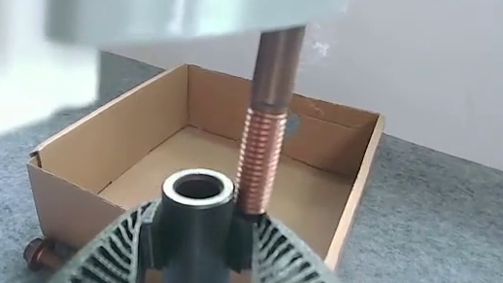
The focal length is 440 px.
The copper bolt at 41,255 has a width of 1.9 cm.
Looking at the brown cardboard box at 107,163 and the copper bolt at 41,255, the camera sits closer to the copper bolt.
